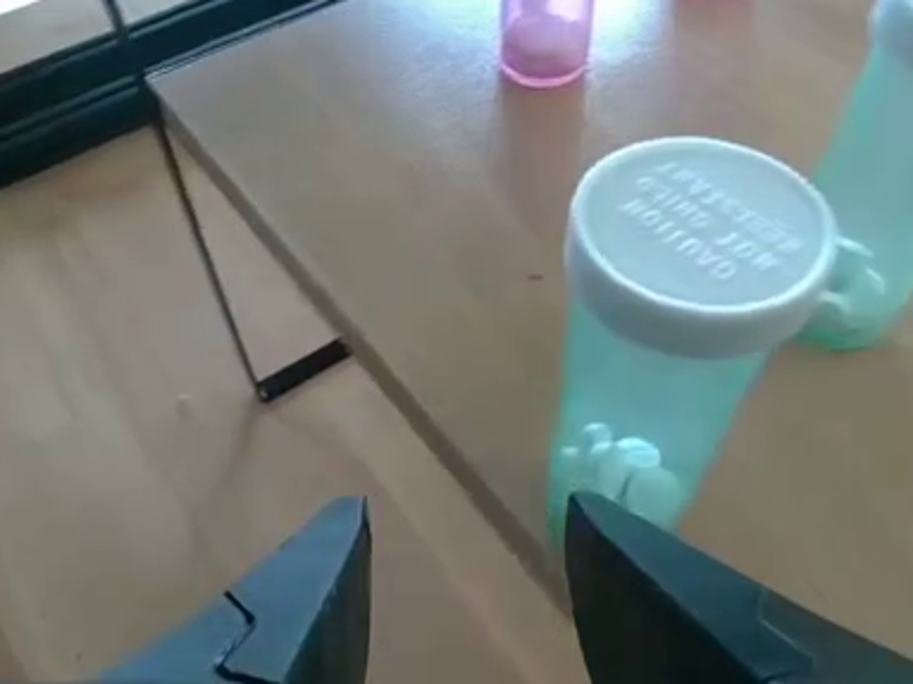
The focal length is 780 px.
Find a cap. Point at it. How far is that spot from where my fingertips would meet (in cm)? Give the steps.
Where the fingertips would meet: pixel (484, 523), depth: about 10.9 cm
Cap: pixel (704, 232), depth: about 8.9 cm
Forward = object depth - fingertip depth = 8.9 - 10.9 = -2.0 cm
Right of the fingertips: about 2.3 cm
Down from the fingertips: about -3.7 cm
Straight-line distance = sqrt(forward^2 + right^2 + down^2) = sqrt((-2.0)^2 + 2.3^2 + (-3.7)^2) = 4.8 cm
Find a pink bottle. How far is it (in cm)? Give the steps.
Pixel: (544, 17)
Edge pixels: (501, 25), (592, 25)
Size in pixels = 592 - 501 = 91 px
Actual size: about 2.2 cm
Distance from the camera = focal length * actual size / size in pixels = 780 * 2.2 / 91 = 18.9 cm
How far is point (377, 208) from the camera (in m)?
0.173
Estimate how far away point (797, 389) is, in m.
0.139
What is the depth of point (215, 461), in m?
0.311
